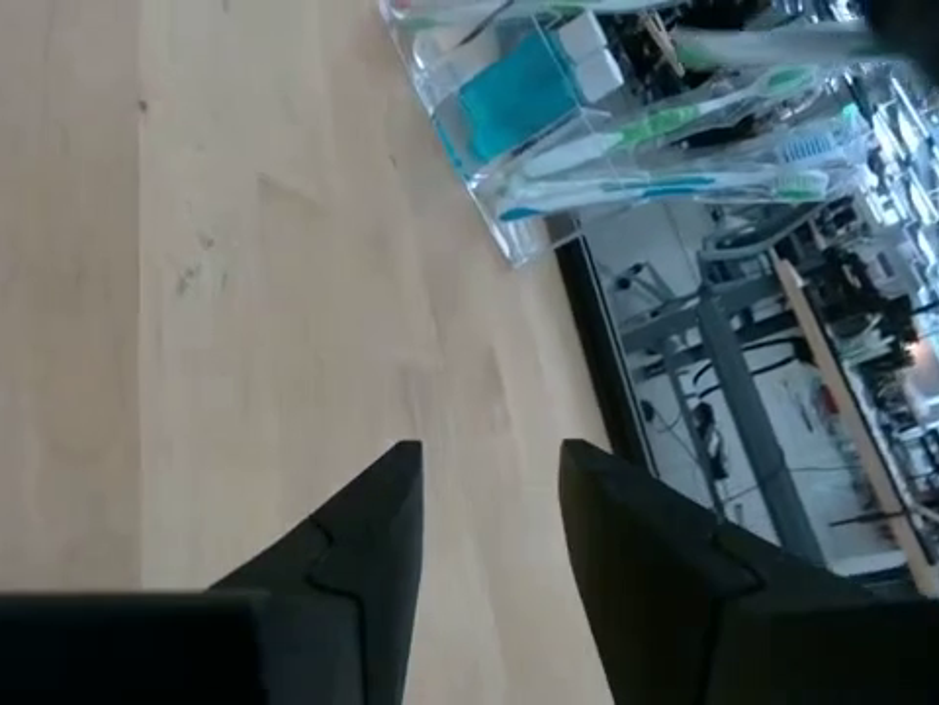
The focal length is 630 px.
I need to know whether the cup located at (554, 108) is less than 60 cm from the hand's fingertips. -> yes
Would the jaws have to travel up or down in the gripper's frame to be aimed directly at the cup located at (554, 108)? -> up
